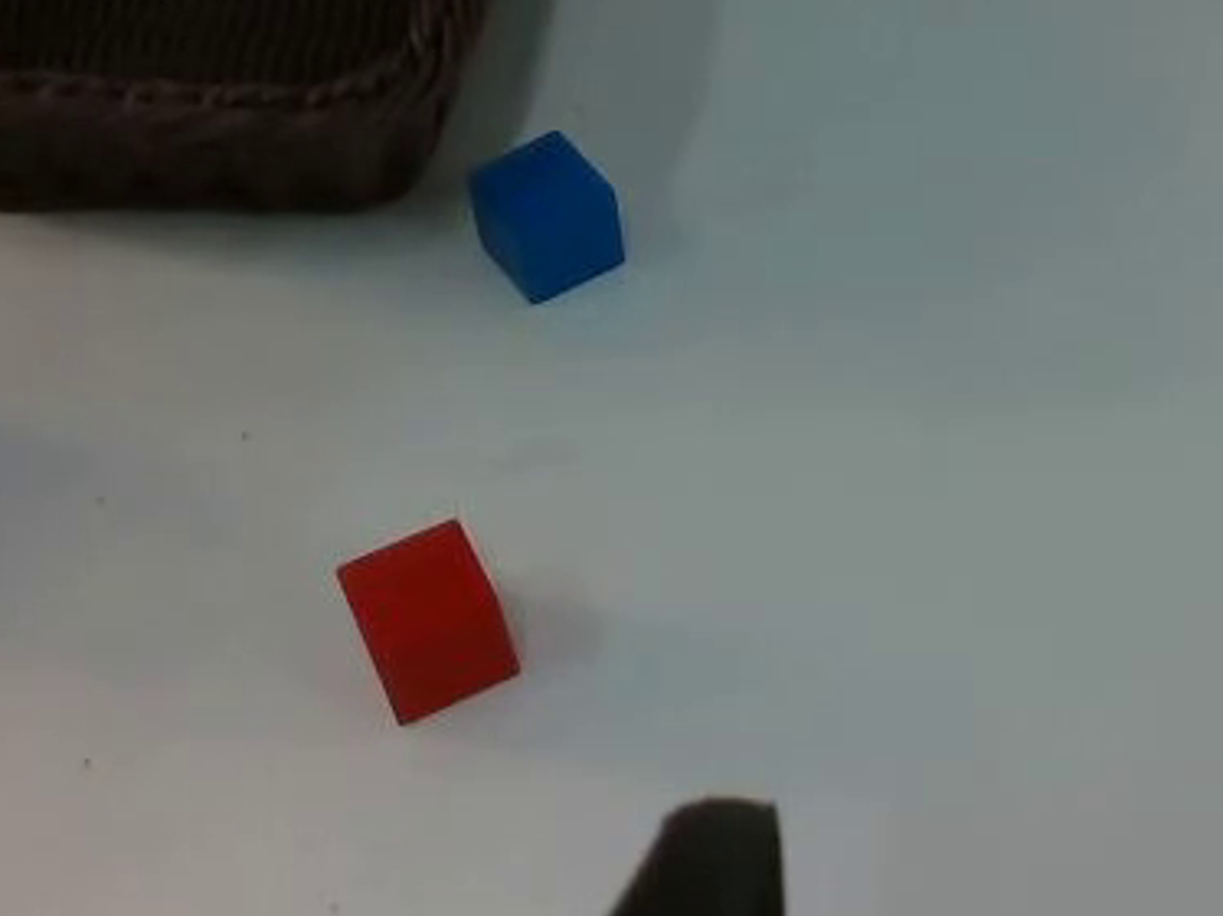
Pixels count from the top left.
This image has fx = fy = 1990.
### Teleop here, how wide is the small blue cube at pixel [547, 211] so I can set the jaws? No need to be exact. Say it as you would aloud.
Four centimetres.

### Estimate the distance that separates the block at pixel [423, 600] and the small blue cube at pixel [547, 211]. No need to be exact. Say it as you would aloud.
Twelve centimetres.

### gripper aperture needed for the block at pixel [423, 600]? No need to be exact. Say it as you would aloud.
Three centimetres.

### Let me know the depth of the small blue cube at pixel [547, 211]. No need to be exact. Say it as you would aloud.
Fifty-two centimetres.

